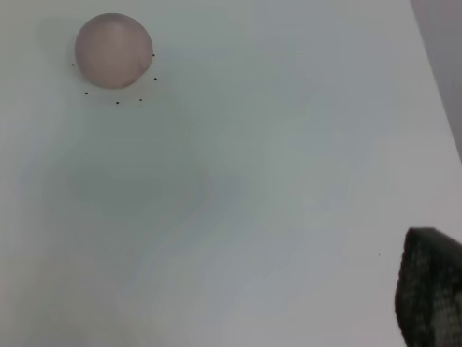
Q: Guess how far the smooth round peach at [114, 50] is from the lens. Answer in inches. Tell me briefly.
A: The z-distance from the camera to the smooth round peach at [114, 50] is 18.3 in.
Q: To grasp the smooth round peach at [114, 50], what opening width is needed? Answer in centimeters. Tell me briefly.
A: The smooth round peach at [114, 50] is approximately 6.5 cm in width.
